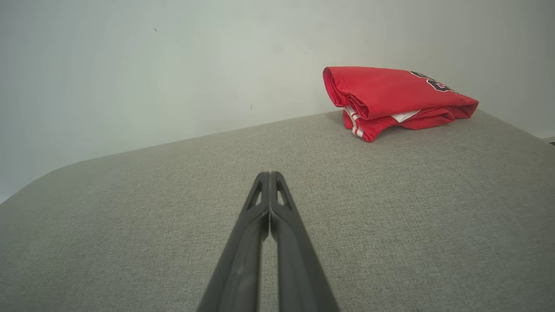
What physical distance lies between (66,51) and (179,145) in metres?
0.439

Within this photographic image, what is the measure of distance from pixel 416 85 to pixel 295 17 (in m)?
0.317

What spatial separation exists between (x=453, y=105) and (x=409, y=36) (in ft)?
0.971

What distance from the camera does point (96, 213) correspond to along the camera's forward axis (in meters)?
0.287

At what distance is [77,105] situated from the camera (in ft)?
1.981

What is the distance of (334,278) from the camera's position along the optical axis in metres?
0.166

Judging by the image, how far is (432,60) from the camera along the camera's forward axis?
525 millimetres

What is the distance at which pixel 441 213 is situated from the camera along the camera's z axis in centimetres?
19.2

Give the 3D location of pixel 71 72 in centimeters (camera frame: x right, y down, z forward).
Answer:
(-56.1, -22.7, 55.7)

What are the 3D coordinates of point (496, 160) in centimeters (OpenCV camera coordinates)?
(25.1, 0.6, 23.4)

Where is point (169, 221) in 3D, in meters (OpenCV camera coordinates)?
(-0.126, 0.077, 0.247)

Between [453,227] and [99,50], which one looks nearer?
[453,227]

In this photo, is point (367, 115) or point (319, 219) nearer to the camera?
point (319, 219)

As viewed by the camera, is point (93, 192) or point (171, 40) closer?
point (93, 192)

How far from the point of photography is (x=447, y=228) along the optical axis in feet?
0.590

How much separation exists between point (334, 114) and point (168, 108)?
464 mm

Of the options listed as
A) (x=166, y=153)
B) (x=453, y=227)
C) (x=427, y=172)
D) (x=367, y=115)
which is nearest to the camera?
(x=453, y=227)

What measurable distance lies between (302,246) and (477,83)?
2.440 feet

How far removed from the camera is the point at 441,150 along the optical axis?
10.41 inches

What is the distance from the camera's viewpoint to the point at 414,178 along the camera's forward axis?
23.2cm

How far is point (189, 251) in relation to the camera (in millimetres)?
211

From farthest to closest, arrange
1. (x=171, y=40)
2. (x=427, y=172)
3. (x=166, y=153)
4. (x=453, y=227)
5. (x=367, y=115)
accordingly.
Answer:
(x=171, y=40), (x=166, y=153), (x=367, y=115), (x=427, y=172), (x=453, y=227)

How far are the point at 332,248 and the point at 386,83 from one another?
276 mm
